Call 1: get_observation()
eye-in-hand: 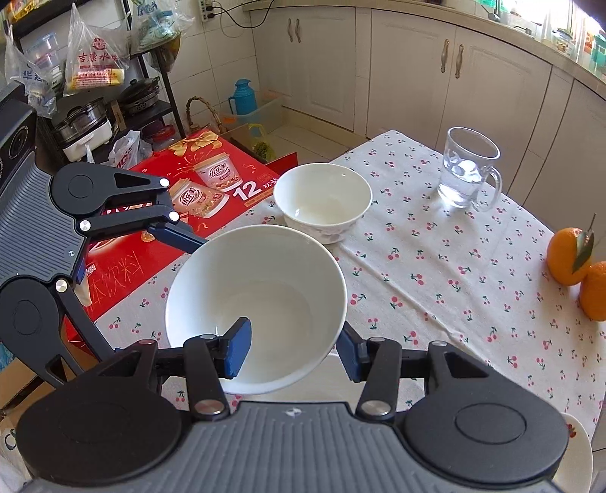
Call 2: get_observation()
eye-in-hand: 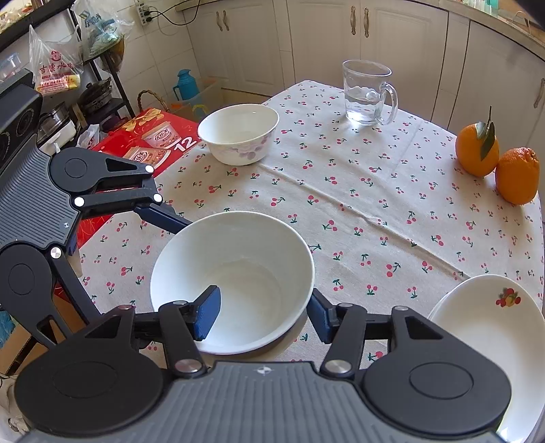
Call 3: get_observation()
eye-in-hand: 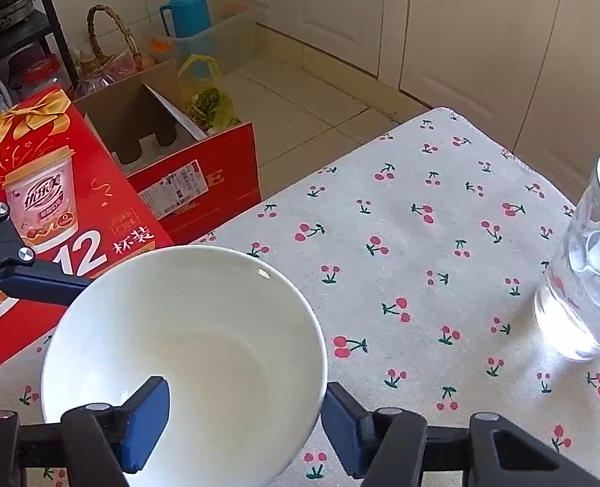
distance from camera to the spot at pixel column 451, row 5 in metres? About 0.891 m
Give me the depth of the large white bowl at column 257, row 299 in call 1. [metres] About 0.178 m
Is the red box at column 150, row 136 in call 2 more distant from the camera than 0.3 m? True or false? True
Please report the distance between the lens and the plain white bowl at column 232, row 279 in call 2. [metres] About 0.175 m
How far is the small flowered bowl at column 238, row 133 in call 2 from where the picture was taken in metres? About 0.362 m
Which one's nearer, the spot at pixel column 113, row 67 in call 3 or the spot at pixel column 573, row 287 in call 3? The spot at pixel column 573, row 287 in call 3
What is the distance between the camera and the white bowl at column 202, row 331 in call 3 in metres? About 0.168 m
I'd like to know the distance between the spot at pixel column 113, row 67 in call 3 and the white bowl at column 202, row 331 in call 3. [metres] About 1.186 m
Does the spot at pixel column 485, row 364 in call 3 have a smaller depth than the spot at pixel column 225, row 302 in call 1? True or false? False
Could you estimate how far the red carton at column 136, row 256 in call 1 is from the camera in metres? About 0.378 m
